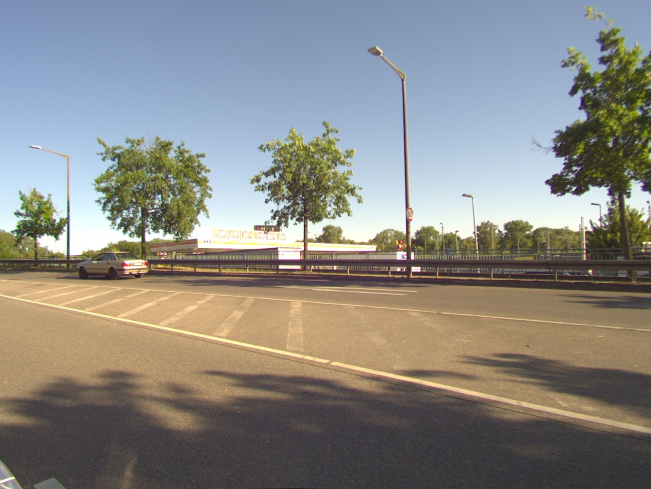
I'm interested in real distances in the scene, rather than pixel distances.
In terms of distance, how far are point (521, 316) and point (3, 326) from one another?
34.4ft

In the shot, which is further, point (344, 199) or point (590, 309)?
point (344, 199)

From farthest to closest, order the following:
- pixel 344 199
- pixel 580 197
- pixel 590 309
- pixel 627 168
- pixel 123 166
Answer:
pixel 123 166 → pixel 344 199 → pixel 580 197 → pixel 627 168 → pixel 590 309

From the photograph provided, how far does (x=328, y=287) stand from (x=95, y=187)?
17054mm

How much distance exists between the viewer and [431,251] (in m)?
20.0

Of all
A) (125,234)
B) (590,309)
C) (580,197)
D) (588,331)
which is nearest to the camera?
(588,331)

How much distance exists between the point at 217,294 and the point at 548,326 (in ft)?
31.1

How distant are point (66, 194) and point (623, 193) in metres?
32.8

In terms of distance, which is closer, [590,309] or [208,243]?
[590,309]

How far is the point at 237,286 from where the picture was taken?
16.2 metres

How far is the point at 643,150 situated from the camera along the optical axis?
42.5 feet

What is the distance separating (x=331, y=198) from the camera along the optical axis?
19.5 meters

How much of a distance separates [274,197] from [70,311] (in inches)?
435

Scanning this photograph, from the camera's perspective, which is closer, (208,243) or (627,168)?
(627,168)

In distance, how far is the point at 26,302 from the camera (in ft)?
37.4

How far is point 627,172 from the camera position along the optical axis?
13.5m

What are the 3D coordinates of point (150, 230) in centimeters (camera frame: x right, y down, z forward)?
(-1264, -100, 2838)

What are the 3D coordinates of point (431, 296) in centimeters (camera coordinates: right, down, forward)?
(308, 145, 1211)

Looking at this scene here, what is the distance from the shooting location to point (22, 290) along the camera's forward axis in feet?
49.9

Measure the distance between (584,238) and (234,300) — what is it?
105ft

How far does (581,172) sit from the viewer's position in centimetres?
1466

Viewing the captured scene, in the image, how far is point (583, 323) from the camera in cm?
782

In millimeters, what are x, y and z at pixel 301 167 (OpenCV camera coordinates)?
(-1160, -3501, 18948)
